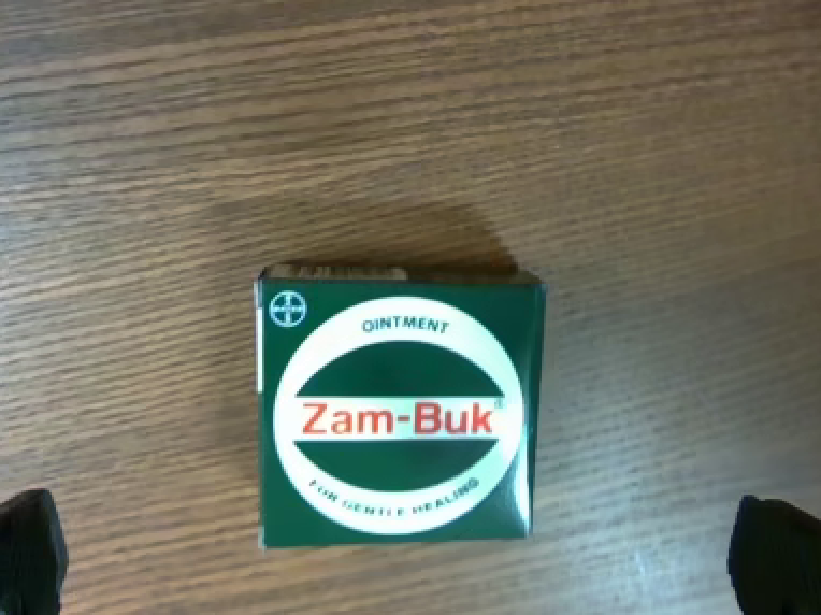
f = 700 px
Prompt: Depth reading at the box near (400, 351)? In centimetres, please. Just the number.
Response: 15.5

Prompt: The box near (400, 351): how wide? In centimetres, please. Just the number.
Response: 6.2

